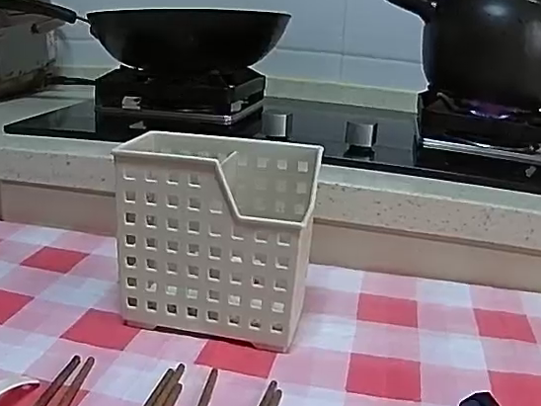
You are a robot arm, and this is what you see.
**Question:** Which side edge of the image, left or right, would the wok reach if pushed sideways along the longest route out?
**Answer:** right

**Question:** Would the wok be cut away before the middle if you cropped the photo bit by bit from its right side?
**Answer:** no

